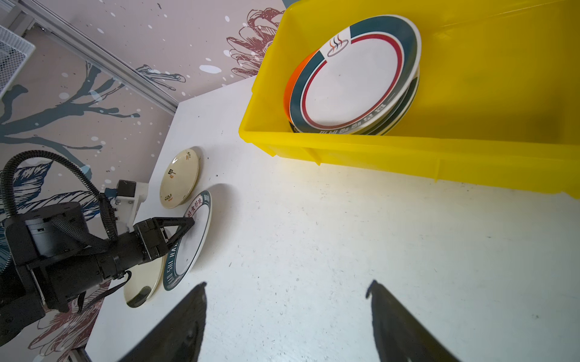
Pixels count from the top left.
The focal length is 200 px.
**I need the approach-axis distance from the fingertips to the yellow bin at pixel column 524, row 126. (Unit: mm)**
154 millimetres

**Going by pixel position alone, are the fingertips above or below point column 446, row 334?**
above

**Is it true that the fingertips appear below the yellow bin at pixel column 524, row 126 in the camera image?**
yes

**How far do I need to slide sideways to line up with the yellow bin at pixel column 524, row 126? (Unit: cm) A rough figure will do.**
25 centimetres right

